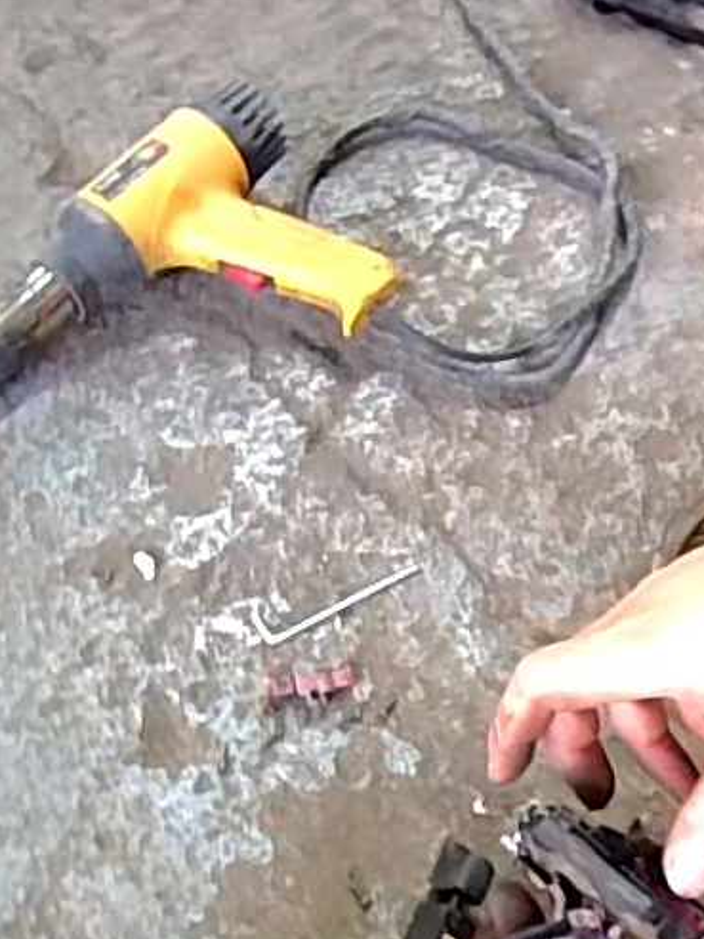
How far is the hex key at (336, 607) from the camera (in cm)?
53.8
